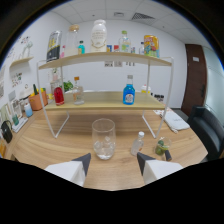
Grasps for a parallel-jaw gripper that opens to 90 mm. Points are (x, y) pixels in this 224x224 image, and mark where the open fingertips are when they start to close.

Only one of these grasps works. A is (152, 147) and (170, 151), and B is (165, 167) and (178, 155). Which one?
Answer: A

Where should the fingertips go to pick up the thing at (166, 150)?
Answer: [[153, 149], [171, 147]]

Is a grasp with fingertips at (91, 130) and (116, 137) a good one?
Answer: Yes

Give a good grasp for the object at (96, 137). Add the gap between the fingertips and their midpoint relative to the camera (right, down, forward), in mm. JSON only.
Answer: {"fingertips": [[89, 134], [118, 132]], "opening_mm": 83, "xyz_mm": [-23, 59, 241]}

